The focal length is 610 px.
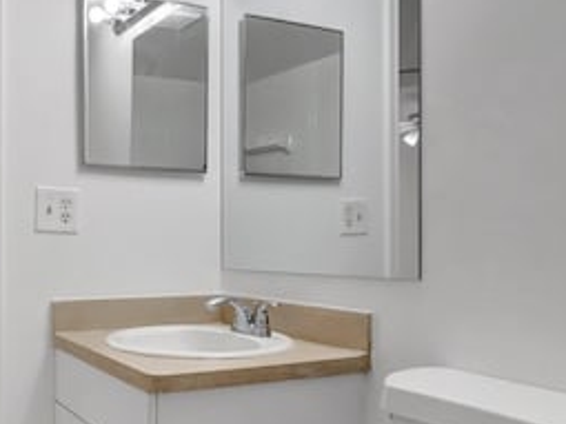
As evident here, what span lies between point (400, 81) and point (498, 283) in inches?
19.0

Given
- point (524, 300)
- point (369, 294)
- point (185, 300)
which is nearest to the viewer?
point (524, 300)

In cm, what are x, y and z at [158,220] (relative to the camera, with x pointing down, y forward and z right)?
(3, 179, -38)

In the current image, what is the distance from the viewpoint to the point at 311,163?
5.53ft

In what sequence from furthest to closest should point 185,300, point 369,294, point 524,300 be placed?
1. point 185,300
2. point 369,294
3. point 524,300

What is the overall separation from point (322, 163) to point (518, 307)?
629 millimetres

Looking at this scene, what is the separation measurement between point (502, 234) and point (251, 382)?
1.77 ft

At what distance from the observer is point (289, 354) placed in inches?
55.0

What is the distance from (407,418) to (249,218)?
33.5 inches

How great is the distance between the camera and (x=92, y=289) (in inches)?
65.1

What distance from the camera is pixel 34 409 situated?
5.05ft

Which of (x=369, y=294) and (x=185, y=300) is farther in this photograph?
(x=185, y=300)

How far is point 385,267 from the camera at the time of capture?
1.42 meters

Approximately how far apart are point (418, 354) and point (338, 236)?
1.15 feet

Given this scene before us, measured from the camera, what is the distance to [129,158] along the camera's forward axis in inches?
67.9

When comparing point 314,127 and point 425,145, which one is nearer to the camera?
point 425,145

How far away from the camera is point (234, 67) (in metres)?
1.89

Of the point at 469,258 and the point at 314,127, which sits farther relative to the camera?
the point at 314,127

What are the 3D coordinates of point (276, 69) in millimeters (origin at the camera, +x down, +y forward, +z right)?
(-394, 1773, -35)

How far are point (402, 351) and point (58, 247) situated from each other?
0.91 m

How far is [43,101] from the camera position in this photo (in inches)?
62.5

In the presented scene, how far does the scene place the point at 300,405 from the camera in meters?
1.32

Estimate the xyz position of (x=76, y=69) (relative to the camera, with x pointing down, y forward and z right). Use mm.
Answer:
(-399, 1651, -581)
